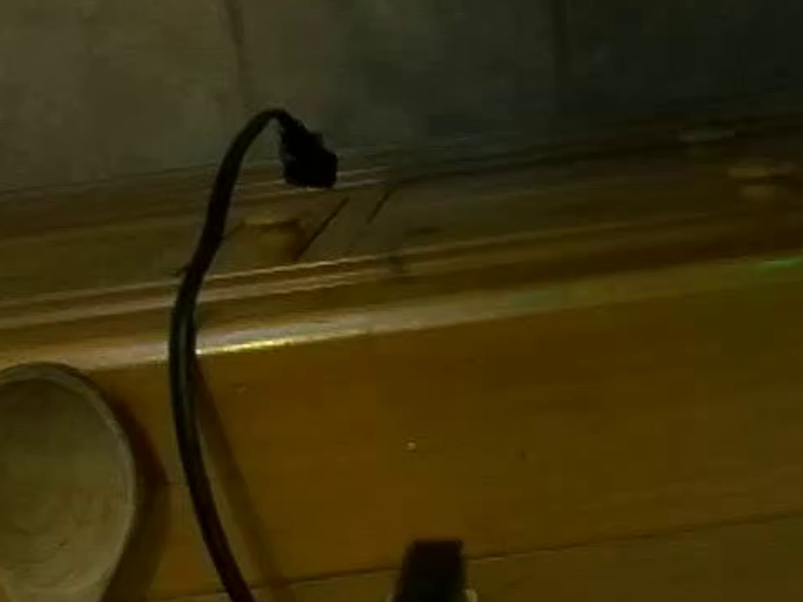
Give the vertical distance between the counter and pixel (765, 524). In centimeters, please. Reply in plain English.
Its height is 0.0 centimetres.
